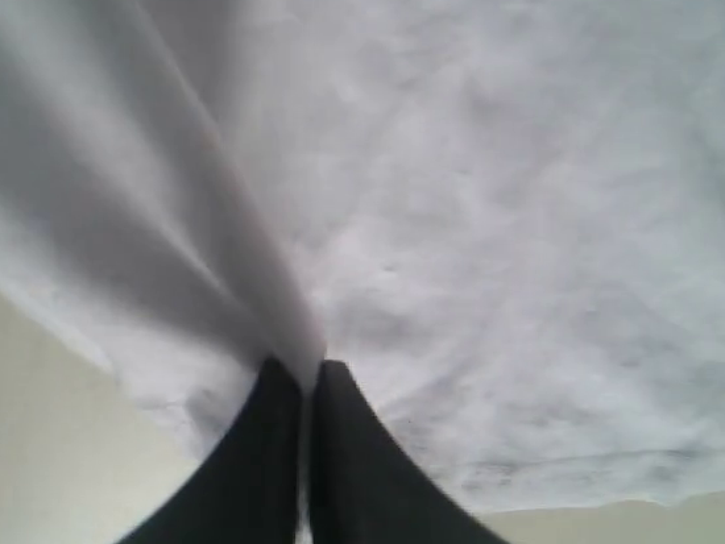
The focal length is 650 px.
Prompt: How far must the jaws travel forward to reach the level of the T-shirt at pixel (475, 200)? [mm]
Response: 66 mm

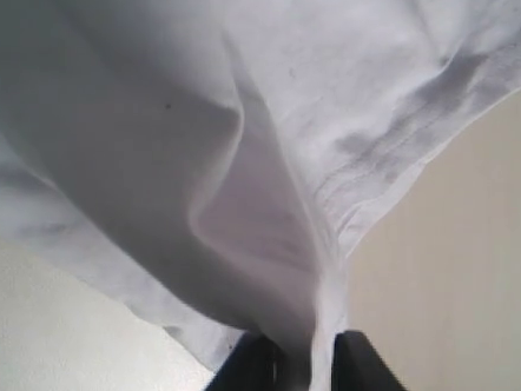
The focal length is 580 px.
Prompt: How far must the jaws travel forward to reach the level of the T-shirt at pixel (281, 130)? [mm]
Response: 94 mm

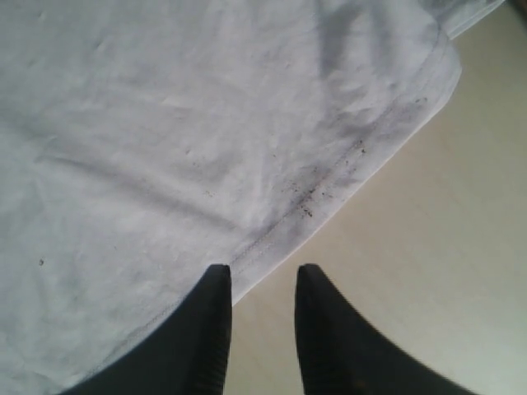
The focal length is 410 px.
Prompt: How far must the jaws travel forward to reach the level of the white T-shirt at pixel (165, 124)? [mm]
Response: 127 mm

